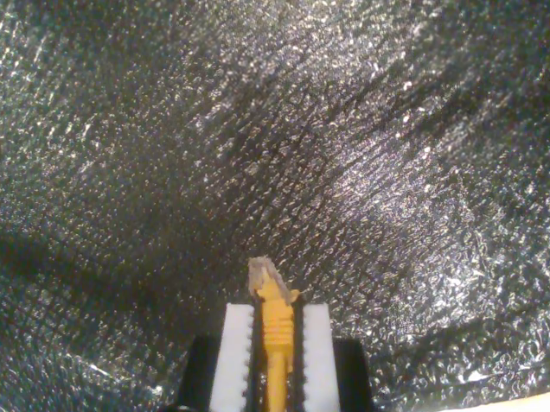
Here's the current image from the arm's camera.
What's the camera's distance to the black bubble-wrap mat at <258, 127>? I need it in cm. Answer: 28.2
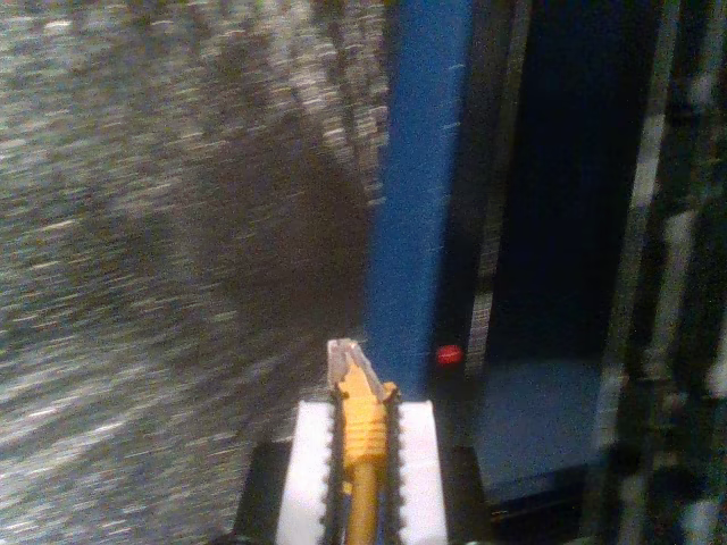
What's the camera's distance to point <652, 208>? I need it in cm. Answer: 29.3
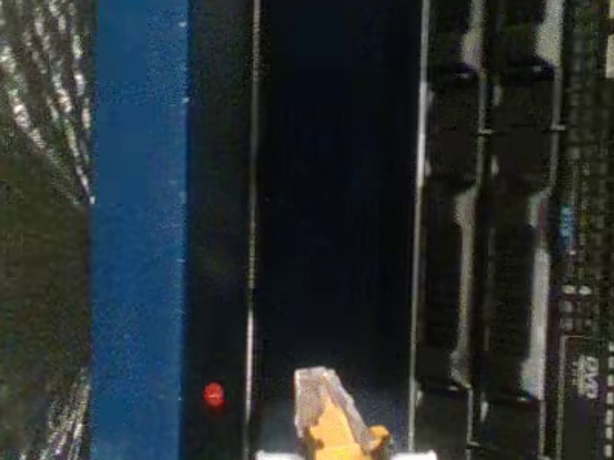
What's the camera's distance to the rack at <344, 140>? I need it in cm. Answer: 34.5
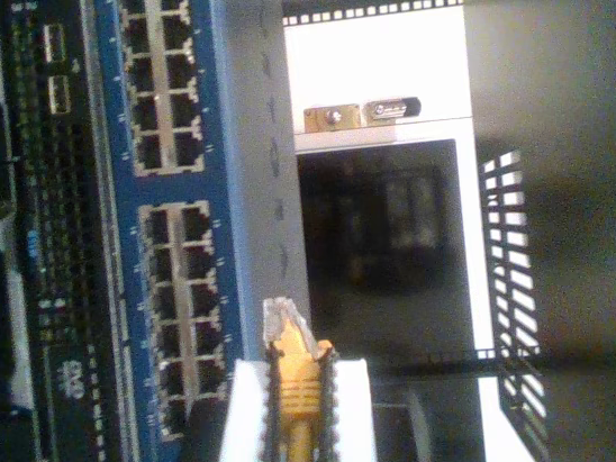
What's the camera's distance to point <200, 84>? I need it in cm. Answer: 25.0
